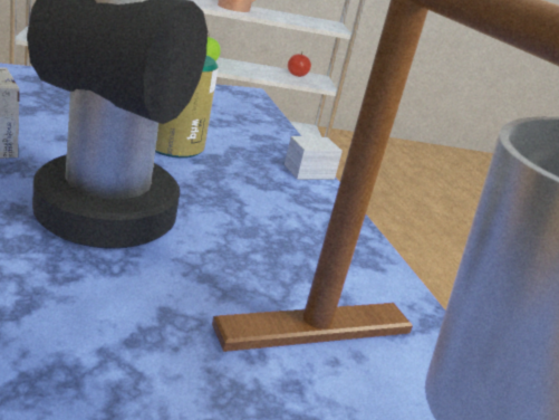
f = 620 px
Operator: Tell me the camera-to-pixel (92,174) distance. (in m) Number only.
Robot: 0.522
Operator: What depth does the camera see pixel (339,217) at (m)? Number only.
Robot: 0.433
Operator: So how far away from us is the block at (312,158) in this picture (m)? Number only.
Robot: 0.727
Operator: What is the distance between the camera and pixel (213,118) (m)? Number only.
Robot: 0.855
